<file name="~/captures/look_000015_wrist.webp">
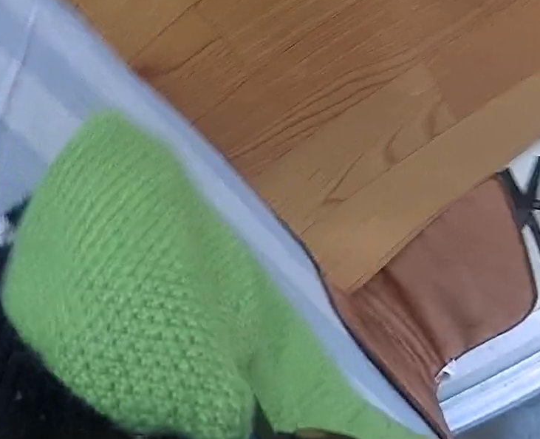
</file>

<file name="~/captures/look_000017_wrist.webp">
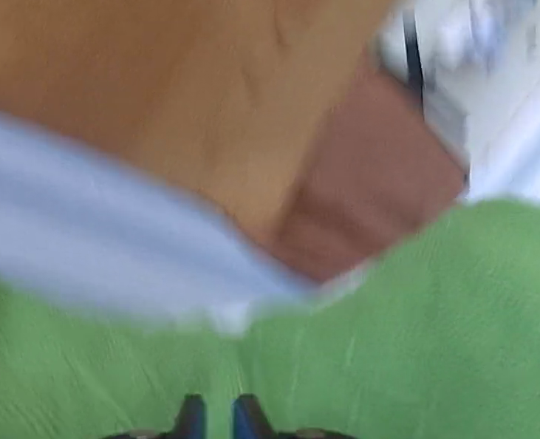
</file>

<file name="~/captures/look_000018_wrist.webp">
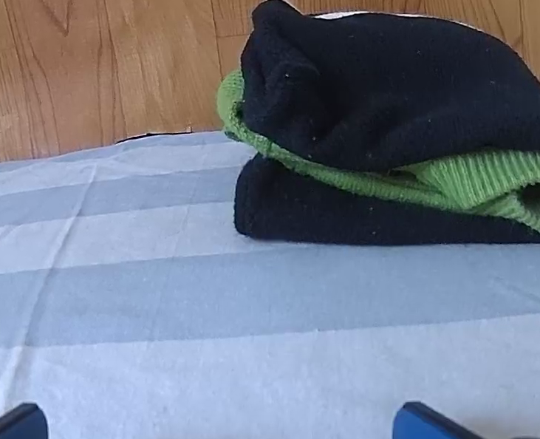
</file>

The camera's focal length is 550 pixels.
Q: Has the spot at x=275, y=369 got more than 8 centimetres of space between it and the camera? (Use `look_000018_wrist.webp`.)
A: yes
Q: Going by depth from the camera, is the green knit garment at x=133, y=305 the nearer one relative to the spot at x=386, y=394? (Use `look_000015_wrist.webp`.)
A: yes
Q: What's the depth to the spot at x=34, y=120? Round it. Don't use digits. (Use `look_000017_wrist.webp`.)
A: forty-five centimetres
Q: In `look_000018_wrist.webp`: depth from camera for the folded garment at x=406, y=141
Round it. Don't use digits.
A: twenty-three centimetres
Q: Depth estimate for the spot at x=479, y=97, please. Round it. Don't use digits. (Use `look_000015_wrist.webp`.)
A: fifty-four centimetres
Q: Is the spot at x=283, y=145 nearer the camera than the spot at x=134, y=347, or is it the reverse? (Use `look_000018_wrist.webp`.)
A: the spot at x=134, y=347
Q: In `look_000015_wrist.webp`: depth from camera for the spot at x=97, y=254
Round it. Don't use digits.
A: eleven centimetres
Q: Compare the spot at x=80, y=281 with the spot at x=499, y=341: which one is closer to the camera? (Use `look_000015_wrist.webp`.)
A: the spot at x=80, y=281
